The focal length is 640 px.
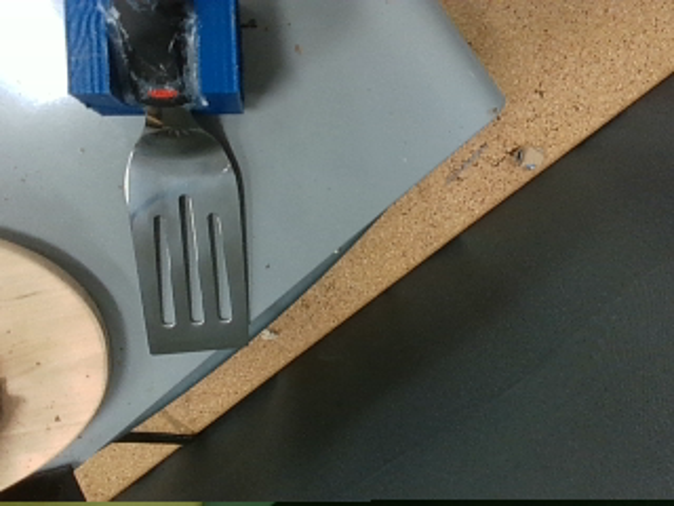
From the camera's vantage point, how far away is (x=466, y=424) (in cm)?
37.1

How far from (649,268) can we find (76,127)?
0.31 m

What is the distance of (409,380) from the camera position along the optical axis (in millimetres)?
436

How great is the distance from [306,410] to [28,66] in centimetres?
33.1

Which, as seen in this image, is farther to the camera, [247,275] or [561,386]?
[561,386]

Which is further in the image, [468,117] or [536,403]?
[536,403]

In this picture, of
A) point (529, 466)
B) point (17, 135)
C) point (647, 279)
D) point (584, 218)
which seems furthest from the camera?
point (584, 218)

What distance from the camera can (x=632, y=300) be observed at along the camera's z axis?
14.27 inches

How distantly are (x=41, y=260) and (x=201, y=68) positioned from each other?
104mm

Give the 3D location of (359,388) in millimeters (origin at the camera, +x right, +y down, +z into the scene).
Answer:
(9, 100, 467)

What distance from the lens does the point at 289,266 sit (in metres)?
0.27

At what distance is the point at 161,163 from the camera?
24.6cm

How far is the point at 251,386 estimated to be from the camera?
572 mm

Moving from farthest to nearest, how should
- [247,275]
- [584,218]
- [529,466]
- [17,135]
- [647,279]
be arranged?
[584,218], [647,279], [529,466], [247,275], [17,135]

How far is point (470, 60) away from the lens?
25.7cm

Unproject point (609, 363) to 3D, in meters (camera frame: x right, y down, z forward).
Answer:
(0.137, 0.059, 0.339)

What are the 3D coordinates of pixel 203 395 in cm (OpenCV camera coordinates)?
(-12.6, 12.7, 56.7)

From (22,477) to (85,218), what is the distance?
11.3 centimetres

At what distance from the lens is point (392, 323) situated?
0.51m

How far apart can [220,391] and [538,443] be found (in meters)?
0.32

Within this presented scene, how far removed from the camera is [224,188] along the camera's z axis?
25.2cm

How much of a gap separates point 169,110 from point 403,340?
30.1 cm
